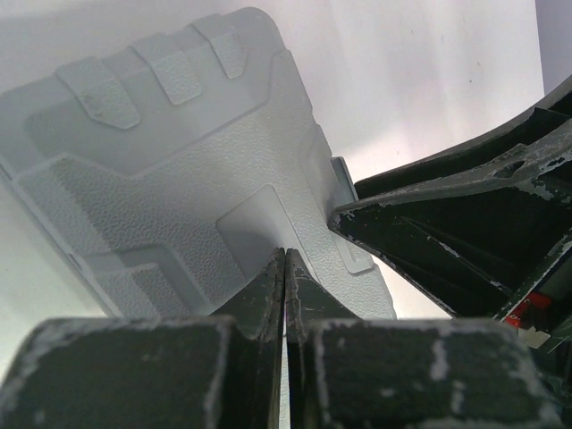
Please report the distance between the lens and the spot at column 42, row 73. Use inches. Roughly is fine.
Approximately 5 in

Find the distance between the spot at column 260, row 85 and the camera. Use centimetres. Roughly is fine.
Approximately 14 cm

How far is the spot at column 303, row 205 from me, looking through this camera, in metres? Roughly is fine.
Approximately 0.16 m

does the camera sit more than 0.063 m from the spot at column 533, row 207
Yes

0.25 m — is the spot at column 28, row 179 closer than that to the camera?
Yes

